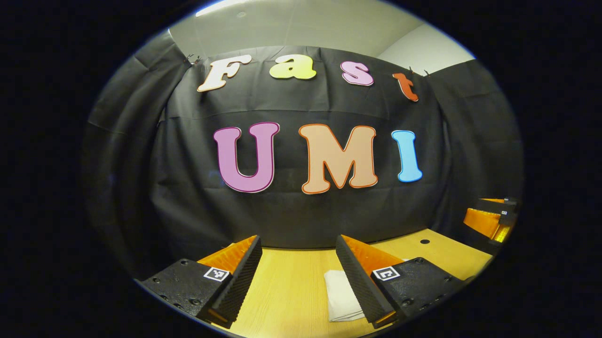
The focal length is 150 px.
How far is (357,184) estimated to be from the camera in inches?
22.70

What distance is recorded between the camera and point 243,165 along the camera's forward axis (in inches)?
22.51

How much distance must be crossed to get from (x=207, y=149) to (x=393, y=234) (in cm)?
99.1

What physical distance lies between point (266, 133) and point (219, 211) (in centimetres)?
44.0

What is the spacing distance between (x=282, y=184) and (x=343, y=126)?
0.360m

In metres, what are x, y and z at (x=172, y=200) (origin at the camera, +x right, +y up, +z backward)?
(-0.626, -0.154, -0.527)

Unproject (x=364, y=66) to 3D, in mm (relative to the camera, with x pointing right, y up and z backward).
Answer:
(354, 658, -569)

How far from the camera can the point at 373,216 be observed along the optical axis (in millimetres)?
580

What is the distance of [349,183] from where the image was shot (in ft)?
1.896

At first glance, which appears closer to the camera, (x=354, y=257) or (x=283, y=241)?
(x=354, y=257)

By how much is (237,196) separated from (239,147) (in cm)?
22.8

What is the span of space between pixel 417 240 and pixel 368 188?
439 millimetres

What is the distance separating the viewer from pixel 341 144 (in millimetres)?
572

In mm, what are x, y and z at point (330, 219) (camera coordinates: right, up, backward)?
(125, -222, -583)

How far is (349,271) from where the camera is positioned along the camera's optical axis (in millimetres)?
83

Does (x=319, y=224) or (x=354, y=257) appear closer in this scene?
(x=354, y=257)

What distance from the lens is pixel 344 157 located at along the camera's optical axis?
572 millimetres

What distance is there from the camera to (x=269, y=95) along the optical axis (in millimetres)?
553

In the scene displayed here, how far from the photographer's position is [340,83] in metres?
0.556

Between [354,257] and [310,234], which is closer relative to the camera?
[354,257]

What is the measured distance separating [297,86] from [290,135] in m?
0.261
